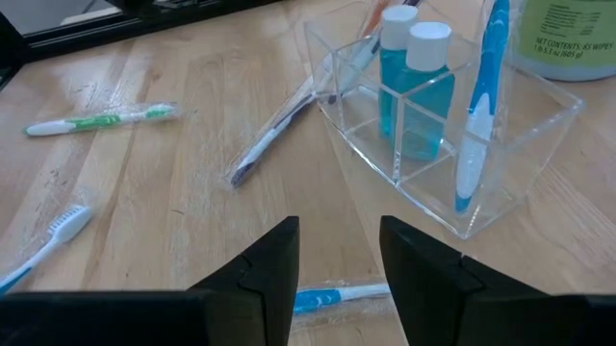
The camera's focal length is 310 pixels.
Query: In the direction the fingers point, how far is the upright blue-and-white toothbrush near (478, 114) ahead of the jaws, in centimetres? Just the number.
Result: 8.2
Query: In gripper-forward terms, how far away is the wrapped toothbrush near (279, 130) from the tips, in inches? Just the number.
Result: 6.9
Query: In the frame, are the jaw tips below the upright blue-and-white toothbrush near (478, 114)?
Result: yes
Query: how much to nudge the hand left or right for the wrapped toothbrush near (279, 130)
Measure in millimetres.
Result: 37 left
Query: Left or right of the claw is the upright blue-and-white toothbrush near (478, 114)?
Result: right
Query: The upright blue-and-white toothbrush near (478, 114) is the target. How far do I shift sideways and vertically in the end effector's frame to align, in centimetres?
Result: 8.6 right / 2.6 up
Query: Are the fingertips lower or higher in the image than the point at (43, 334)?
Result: higher
